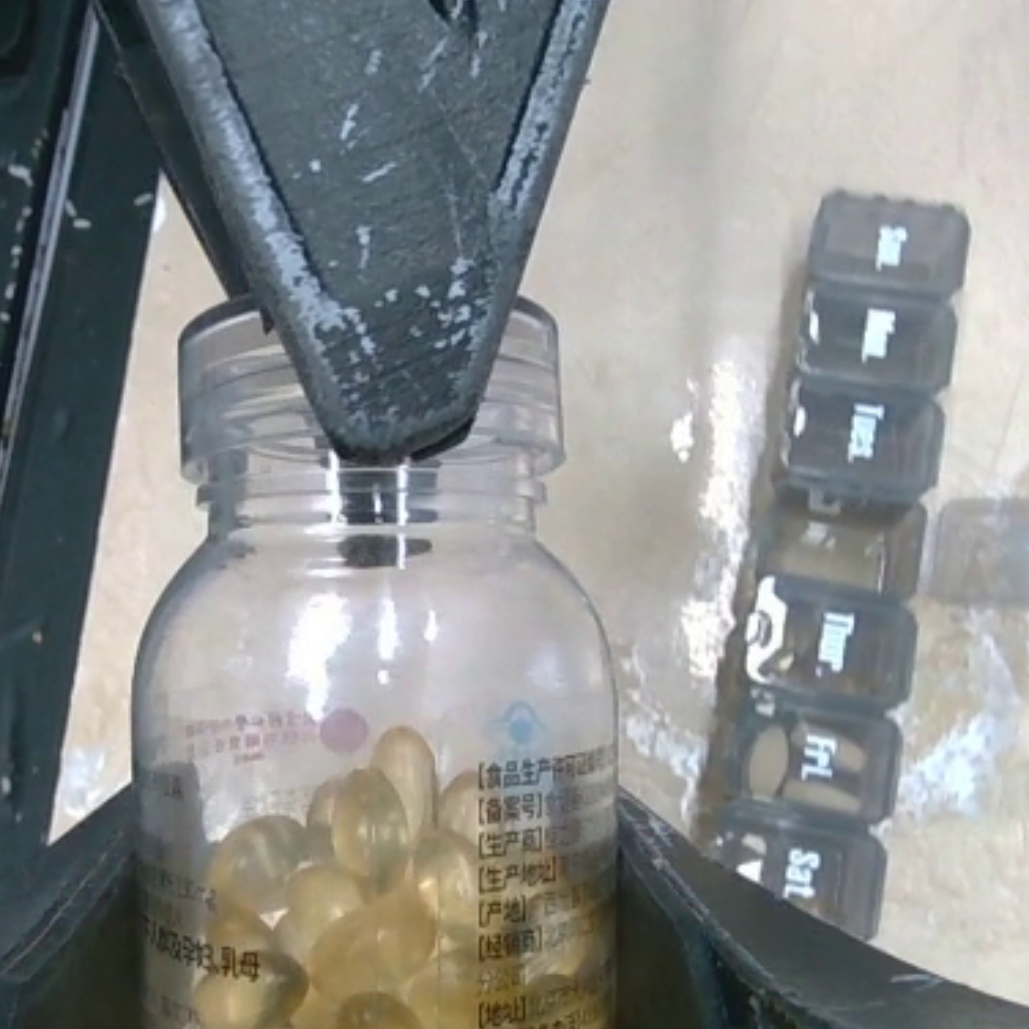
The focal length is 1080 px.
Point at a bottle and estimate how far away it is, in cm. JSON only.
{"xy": [379, 701], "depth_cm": 9.6}
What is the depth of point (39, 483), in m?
0.328
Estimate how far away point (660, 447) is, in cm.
30.4
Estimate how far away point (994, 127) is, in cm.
31.6
